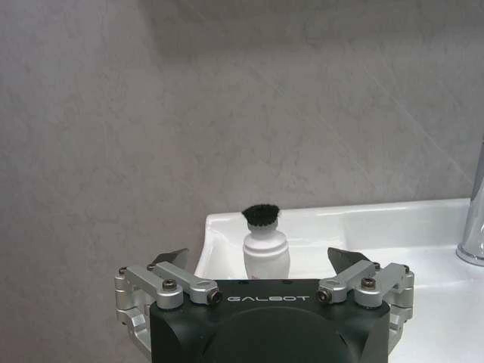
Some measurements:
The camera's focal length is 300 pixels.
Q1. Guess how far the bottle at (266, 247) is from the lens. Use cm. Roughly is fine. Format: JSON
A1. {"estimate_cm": 25}

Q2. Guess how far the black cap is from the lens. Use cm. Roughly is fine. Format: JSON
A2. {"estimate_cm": 25}

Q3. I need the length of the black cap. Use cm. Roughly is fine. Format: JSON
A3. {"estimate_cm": 3}

